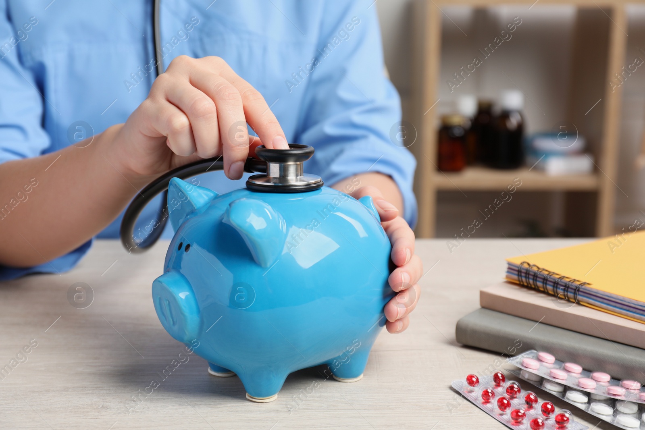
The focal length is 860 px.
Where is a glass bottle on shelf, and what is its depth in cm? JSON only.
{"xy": [508, 132], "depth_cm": 122.1}
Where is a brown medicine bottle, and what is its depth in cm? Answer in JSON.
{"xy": [483, 131], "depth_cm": 124.8}
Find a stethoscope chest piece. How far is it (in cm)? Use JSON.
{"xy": [284, 171], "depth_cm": 57.5}
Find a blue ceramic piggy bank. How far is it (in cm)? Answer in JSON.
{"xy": [274, 281], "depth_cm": 54.8}
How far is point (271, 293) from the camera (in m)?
0.548
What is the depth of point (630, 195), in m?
1.336
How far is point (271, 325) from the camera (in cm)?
55.0
